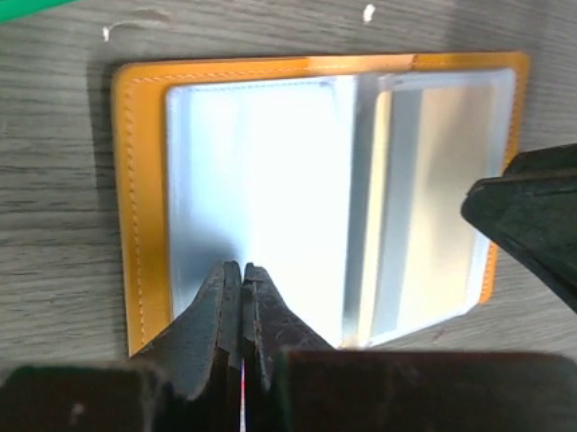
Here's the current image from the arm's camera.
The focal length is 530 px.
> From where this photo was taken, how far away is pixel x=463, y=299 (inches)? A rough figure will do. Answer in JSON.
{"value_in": 9}
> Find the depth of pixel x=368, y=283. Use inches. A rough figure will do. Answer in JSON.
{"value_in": 7}
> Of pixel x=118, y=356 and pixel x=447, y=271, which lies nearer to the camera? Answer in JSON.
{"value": "pixel x=118, y=356"}
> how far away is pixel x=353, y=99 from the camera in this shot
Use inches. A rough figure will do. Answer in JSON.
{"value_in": 6}
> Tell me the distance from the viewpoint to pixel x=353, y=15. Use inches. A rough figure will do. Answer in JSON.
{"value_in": 6}
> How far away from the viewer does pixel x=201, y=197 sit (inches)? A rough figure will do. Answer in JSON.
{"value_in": 6}
